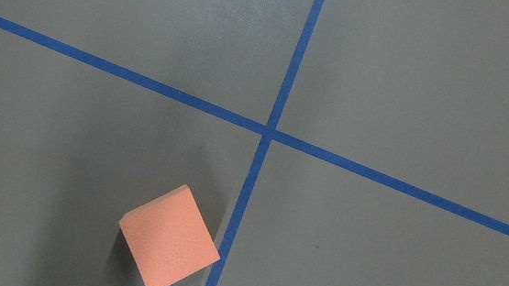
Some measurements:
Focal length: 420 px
Width-wise, the orange cube comes in at 60 millimetres.
From the look of it, the orange cube is 329 millimetres from the camera.
